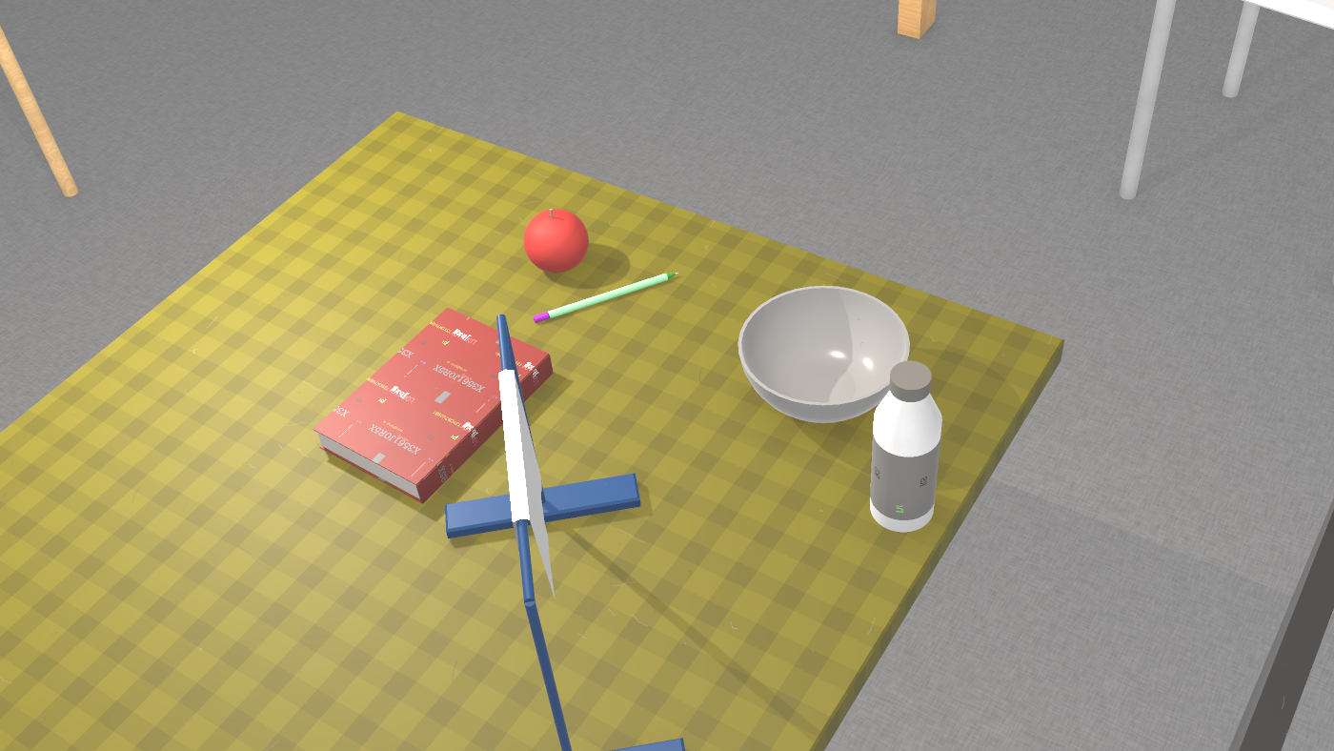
Estimate the extra distance from the camera to the pen near (602, 297) compared with the bottle near (905, 451). Answer in cm. A rough figure will do. Say it as you would aloud. twenty-eight centimetres
how far apart the bowl near (822, 352) and the book near (429, 405)
Answer in cm. A rough figure will do. Say it as you would aloud. thirty-five centimetres
If I drew a straight line from the bottle near (905, 451) to the pen near (602, 297), how long would it be? Answer in cm. A rough figure will do. Say it as you would aloud. thirty-nine centimetres
the camera and the bowl near (822, 352) less than 92 centimetres apart? no
